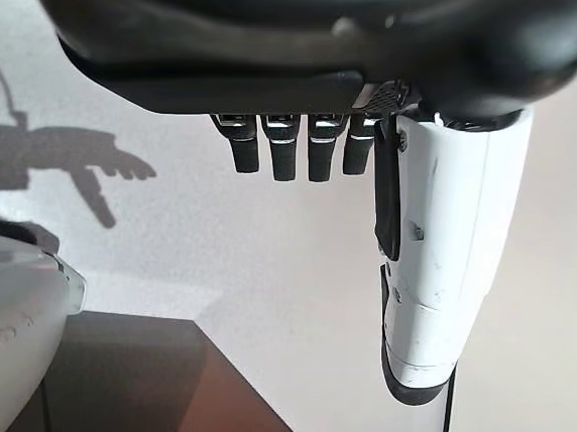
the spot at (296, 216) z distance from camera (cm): 92.4
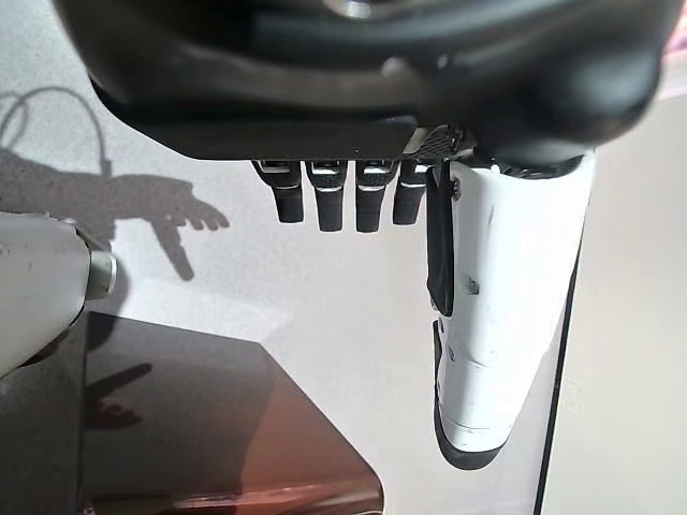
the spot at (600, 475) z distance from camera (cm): 126.6
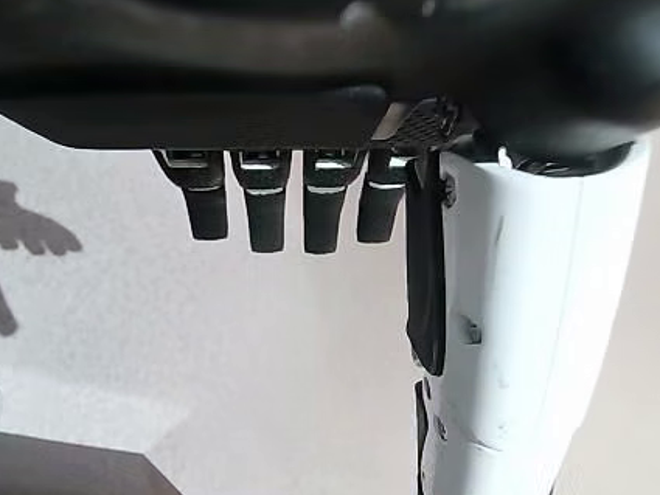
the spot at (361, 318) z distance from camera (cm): 99.6
